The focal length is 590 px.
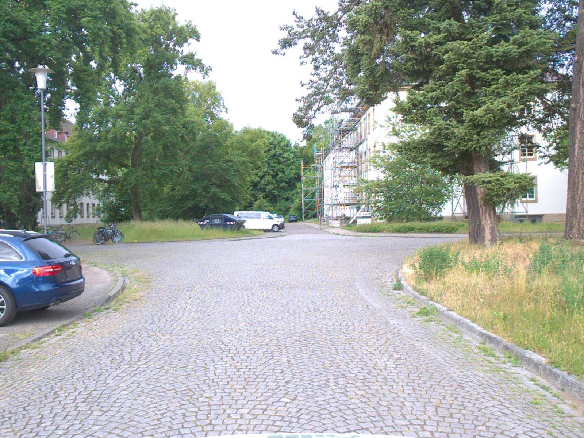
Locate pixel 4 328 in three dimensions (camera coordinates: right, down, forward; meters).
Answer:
(-4.54, 1.64, 9.23)

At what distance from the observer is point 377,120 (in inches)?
2156

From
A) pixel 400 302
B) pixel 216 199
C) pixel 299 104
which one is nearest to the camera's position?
pixel 400 302

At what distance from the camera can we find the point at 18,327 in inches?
365

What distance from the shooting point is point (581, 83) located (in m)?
16.3

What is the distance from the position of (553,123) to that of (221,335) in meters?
17.9

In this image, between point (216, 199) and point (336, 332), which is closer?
point (336, 332)

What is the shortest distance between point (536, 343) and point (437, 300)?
3.84m

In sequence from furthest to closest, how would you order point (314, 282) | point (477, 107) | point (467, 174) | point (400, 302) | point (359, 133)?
point (359, 133) > point (467, 174) > point (477, 107) > point (314, 282) > point (400, 302)

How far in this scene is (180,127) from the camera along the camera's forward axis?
5823 cm

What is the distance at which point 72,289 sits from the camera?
9779 mm

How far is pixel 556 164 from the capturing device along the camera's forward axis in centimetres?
2258

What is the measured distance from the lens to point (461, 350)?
7054mm

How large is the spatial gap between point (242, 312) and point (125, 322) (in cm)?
194

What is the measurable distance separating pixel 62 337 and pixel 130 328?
99 cm

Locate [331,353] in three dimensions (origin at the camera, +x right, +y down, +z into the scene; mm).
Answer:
(454, 1463, 6733)

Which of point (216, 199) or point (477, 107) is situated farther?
point (216, 199)

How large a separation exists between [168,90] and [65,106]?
31418 millimetres

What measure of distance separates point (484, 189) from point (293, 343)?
34.7 feet

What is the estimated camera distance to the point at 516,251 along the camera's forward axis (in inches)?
624

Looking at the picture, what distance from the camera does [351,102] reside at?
2176cm

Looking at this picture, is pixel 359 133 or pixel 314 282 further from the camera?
pixel 359 133

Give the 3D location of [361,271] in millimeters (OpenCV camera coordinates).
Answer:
(1931, 1395, 16379)
